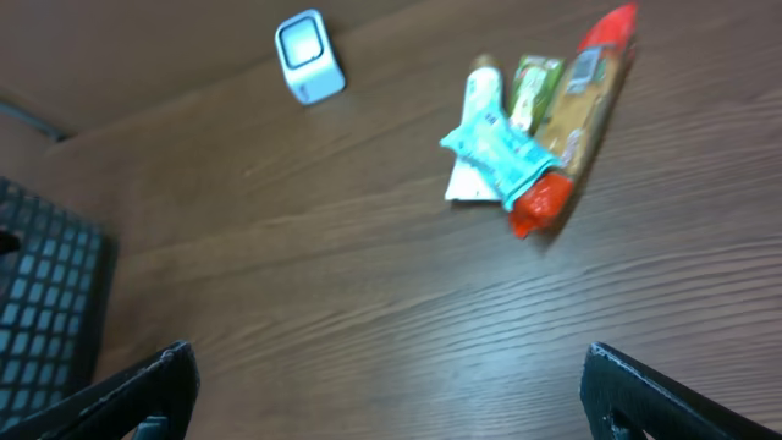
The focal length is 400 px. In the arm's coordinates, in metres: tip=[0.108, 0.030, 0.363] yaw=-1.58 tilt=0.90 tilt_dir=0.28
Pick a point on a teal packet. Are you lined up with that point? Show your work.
Teal packet: at (511, 160)
Going straight down, the gripper lands at: (505, 388)
Error right in the image ≈ 0.037 m
Error up in the image ≈ 0.239 m
Image right, in the arm's axes = (cos(yaw), sin(yaw)) = (cos(-1.58), sin(-1.58)) = (-0.009, -1.000)
Image up, in the arm's axes = (-sin(yaw), cos(yaw)) = (1.000, -0.009)
Move = error right · image right + error up · image up = 0.037 · (-0.009, -1.000) + 0.239 · (1.000, -0.009) = (0.239, -0.039) m
Target = tip + move = (0.108, 0.030) + (0.239, -0.039) = (0.347, -0.009) m
Distance to move = √(0.239² + (-0.039)²) = 0.242 m
Lined up (within 0.02 m)? 0.242 ≥ 0.02, so no
